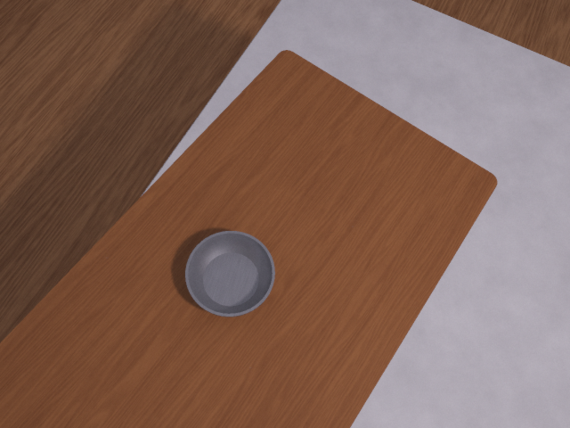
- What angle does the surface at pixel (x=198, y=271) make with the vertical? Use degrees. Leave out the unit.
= 41
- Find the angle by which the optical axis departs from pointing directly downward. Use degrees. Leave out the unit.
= 25
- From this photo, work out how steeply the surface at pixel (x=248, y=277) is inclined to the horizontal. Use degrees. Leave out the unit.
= 0
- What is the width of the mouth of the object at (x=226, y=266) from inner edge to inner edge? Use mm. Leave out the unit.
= 101
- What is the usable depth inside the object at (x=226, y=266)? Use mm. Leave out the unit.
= 28
